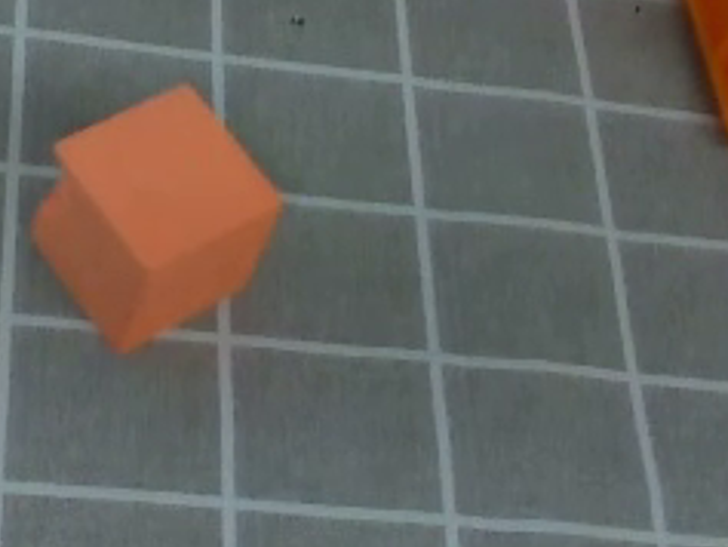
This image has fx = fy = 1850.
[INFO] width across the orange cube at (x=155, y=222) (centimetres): 5.0
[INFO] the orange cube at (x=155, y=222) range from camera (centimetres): 38.2
